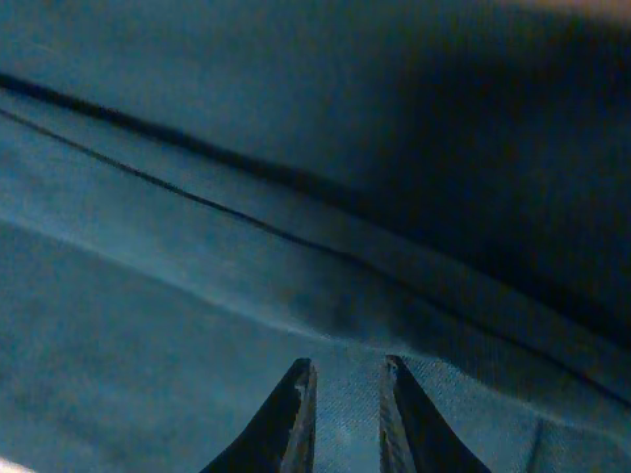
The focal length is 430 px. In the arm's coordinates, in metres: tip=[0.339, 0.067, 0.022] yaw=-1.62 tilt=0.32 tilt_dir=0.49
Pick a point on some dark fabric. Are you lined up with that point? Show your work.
Dark fabric: at (128, 263)
Going straight down, the gripper lands at: (362, 342)
Error right in the image ≈ -0.078 m
Error up in the image ≈ 0.018 m
Image right, in the arm's axes = (cos(yaw), sin(yaw)) = (cos(-1.62), sin(-1.62)) = (-0.049, -0.999)
Image up, in the arm's axes = (-sin(yaw), cos(yaw)) = (0.999, -0.049)
Move = error right × image right + error up × image up = -0.078 × (-0.049, -0.999) + 0.018 × (0.999, -0.049) = (0.022, 0.077) m
Goal = tip + move = (0.339, 0.067) + (0.022, 0.077) = (0.361, 0.144) m
Distance to move = √(0.022² + 0.077²) = 0.080 m
Lined up (within 0.02 m)? 0.080 ≥ 0.02, so no
